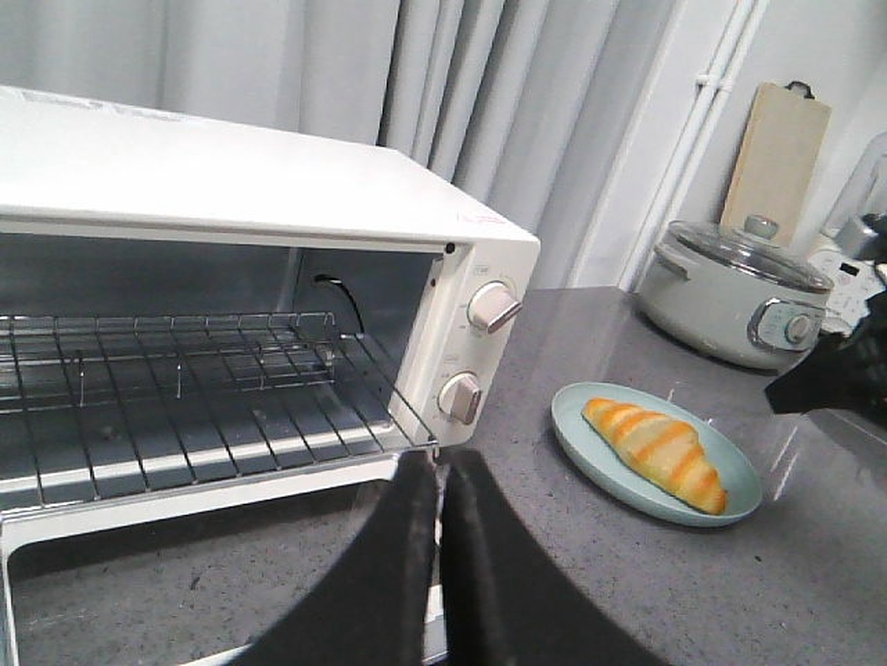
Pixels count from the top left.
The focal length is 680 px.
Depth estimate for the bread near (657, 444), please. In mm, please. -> roughly 620 mm
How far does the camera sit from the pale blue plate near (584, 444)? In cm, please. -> roughly 62.9 cm
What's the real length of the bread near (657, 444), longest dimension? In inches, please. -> roughly 5.5 in
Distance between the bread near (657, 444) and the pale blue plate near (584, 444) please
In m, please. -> roughly 0.065 m
